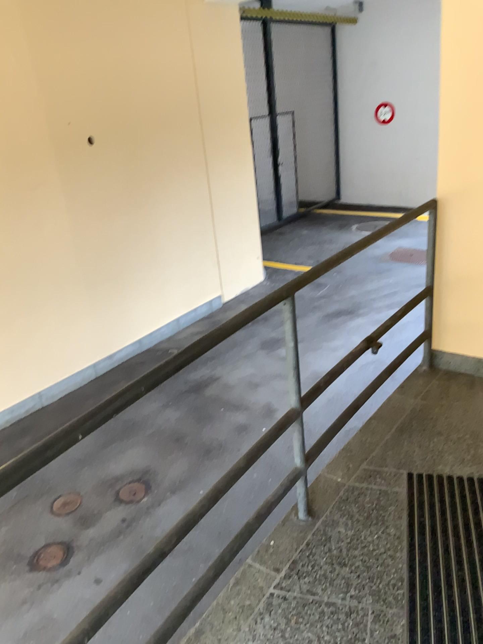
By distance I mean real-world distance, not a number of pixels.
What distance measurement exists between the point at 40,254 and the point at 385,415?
331cm

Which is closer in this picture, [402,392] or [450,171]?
[450,171]

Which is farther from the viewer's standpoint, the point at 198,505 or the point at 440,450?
the point at 440,450

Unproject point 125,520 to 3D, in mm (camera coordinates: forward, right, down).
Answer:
(3445, -737, 1323)

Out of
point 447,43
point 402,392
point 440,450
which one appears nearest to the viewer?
point 440,450

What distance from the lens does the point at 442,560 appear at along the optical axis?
178cm

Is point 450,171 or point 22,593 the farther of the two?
point 22,593

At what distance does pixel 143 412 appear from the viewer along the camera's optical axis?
14.5 feet

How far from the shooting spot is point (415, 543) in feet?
6.07

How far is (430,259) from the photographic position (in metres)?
2.86

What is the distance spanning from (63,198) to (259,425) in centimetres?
260

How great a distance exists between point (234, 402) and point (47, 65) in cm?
319

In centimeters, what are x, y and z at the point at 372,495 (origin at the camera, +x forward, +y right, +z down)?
(208, 51, 70)

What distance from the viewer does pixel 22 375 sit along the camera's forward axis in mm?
4652

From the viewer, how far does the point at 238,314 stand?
4.93 ft

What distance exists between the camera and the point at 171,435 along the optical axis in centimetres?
415

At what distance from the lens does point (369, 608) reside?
1.65m

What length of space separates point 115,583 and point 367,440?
1.26 metres

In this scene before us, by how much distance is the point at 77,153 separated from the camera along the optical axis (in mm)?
4754

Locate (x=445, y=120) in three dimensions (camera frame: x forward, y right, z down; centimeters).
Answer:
(258, 99, -93)

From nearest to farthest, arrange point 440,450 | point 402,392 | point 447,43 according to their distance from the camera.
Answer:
point 440,450, point 447,43, point 402,392

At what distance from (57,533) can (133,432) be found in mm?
984

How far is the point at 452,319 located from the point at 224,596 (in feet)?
6.11
